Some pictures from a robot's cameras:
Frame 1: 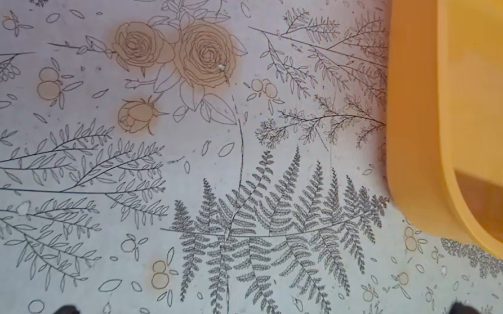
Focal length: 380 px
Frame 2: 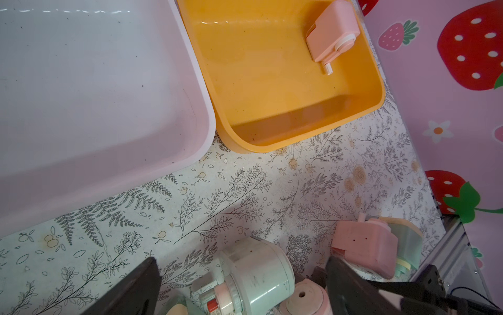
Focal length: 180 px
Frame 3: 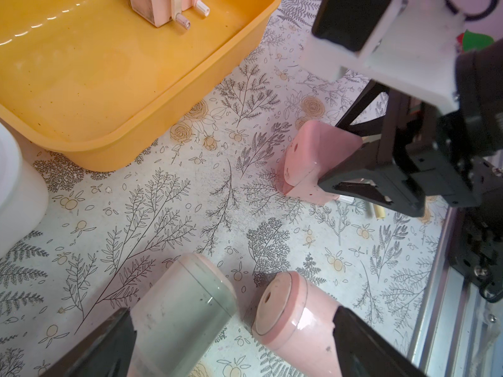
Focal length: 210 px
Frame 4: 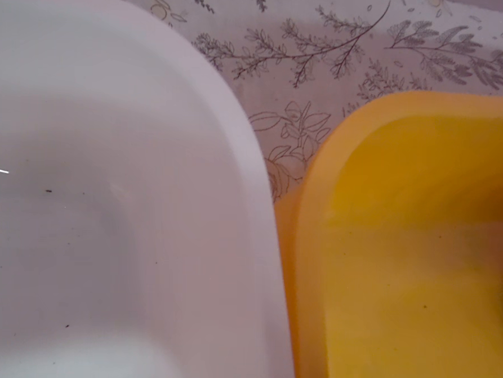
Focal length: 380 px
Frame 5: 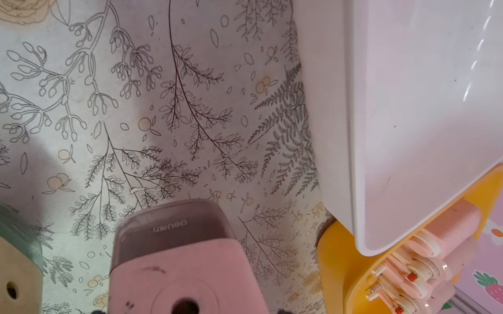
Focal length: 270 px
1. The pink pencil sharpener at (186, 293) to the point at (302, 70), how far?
18.2 centimeters.
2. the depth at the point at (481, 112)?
38.0 centimeters.
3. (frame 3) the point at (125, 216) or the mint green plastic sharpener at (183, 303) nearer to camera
The mint green plastic sharpener at (183, 303).
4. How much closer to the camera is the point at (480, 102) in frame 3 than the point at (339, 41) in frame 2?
18.5 centimeters.
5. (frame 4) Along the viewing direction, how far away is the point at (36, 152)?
13.5 centimeters.
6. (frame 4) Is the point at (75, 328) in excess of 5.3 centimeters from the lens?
Yes.
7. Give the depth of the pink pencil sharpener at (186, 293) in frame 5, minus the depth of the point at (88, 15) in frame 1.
-11.8 centimeters.
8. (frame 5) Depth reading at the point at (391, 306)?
52.7 centimeters.
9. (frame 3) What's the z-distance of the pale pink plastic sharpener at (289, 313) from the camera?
13.6 centimeters.
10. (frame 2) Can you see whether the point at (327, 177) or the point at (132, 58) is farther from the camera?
The point at (327, 177).
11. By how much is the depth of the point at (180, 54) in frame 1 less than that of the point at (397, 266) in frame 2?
5.0 centimeters.
